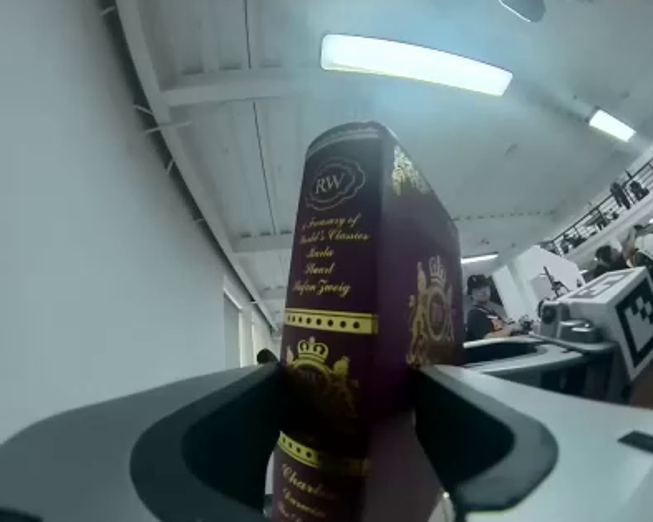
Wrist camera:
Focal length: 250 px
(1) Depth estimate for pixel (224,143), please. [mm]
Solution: 1683 mm
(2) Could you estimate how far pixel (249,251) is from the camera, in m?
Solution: 2.814 m
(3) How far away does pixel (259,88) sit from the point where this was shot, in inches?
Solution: 48.0 in
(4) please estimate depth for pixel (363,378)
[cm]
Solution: 8.9 cm
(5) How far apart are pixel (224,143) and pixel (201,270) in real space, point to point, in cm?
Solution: 118.1 cm
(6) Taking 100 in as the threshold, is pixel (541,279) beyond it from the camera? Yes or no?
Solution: yes
